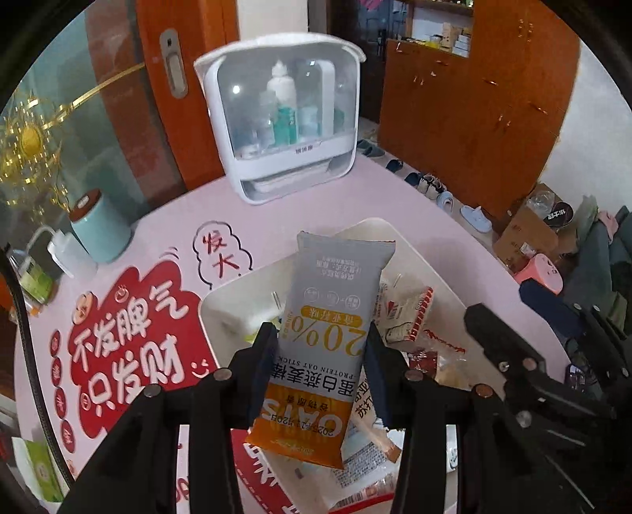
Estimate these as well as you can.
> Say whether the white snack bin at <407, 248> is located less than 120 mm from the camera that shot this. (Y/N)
N.
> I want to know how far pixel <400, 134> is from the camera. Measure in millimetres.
1721
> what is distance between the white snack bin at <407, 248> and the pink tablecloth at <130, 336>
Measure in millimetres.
426
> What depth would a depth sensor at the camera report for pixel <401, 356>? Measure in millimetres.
89
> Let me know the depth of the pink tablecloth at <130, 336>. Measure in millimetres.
295
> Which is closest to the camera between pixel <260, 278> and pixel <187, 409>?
pixel <187, 409>
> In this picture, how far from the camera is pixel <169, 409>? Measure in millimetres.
63
